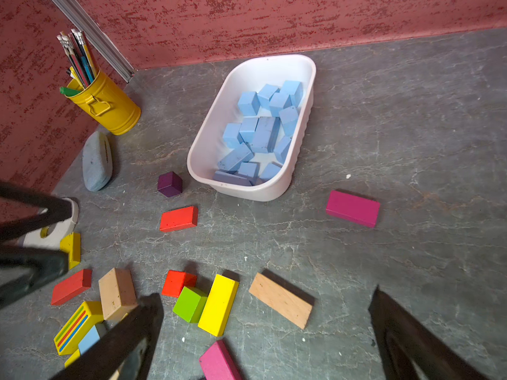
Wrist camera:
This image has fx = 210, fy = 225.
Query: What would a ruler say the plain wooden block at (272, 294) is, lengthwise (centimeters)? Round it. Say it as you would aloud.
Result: seven centimetres
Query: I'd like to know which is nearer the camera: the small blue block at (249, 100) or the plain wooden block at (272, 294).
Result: the plain wooden block
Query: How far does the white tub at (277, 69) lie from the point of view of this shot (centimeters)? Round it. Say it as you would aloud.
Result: thirty-nine centimetres
